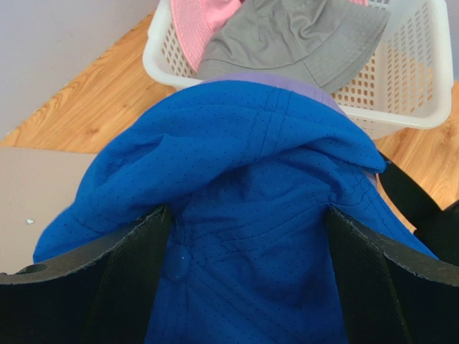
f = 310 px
**The spot occupied by the pink bucket hat at (201, 16) is where the white basket at (394, 98) needs to end up; what move in the camera's left/right, up/down and forward/back directions gets it there? In cm, please.**
left: 26.7, then up: 11.0, then back: 0.9

**Moving the blue cap at (243, 154) horizontally to reach the white basket at (394, 98): right or left?**
right

**The grey bucket hat at (300, 39) stays put; to reach it, must the blue cap at (243, 154) move farther from the camera or closer to it?**
farther

**The pink bucket hat at (201, 16) stays where it is. Does the grey bucket hat at (300, 39) need to be moved left or right to reach it?**
left

**In this photo, would you say the pink bucket hat at (201, 16) is down or up from the blue cap at (243, 154)?**
up

**In the image, does the grey bucket hat at (300, 39) appear up or down from the blue cap at (243, 154)?**
up

